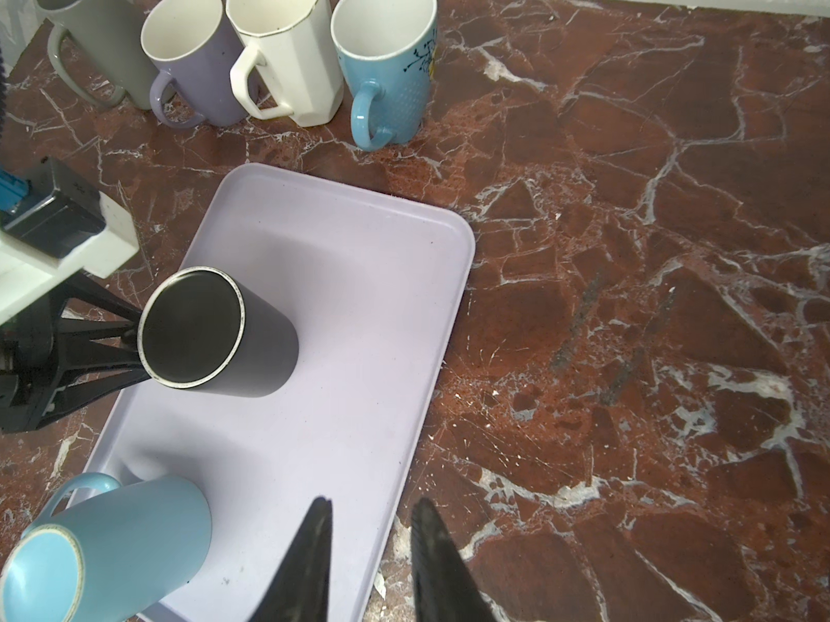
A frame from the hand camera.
Compared with the white mug seen at (284,29), is the light blue mug seen at (97,560) further right or left in the photo?
[A] left
[B] right
A

Using the light blue mug seen at (97,560) as the anchor, which vertical direction in the image is the purple mug seen at (194,61)? Pick up or down.
[A] down
[B] up
B

The purple mug seen at (194,61) is staying where it is; to get the light blue mug seen at (97,560) there, must it go farther from the camera or closer to it?
[A] closer
[B] farther
B

To get the white mug seen at (284,29) to the light blue mug seen at (97,560), which way does it have to go in the frame: down or up?
[A] down
[B] up
A

Would the purple mug seen at (194,61) have to move left to line up with the gripper?
[A] No
[B] Yes
A

